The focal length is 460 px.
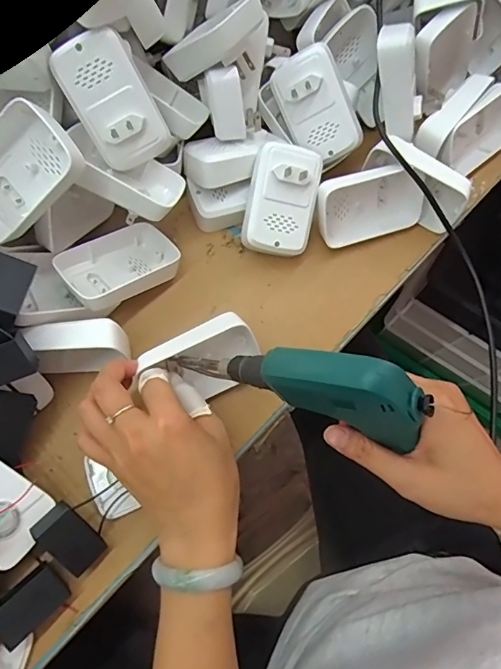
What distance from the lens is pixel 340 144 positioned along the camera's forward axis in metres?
0.409

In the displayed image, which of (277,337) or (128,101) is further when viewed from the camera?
(277,337)

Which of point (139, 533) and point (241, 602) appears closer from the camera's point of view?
point (139, 533)

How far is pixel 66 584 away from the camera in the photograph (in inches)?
13.22

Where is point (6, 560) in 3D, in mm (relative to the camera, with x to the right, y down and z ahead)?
(-172, 160, 324)

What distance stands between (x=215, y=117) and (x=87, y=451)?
289mm

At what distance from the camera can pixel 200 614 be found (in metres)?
0.297

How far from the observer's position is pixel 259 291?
0.413 m

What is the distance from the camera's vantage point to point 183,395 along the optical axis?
0.346m

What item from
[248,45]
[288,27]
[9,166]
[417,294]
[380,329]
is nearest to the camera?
[9,166]

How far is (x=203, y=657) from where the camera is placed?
292 mm

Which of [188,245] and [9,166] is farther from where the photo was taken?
[188,245]

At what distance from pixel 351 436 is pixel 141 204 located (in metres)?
0.234

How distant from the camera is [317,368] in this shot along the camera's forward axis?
27.2cm

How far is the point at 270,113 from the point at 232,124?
4.8 centimetres

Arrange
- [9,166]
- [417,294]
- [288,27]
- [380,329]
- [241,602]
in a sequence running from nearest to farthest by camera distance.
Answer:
1. [9,166]
2. [288,27]
3. [241,602]
4. [417,294]
5. [380,329]

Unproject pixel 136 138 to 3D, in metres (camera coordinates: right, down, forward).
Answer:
(-0.089, -0.153, 0.358)

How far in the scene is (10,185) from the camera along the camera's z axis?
344 millimetres

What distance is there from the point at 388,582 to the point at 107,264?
373 mm

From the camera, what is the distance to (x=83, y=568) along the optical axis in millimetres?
335

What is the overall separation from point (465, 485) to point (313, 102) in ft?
1.065

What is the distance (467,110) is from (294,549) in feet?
1.880

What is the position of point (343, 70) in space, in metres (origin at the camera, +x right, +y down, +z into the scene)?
(0.091, -0.257, 0.446)
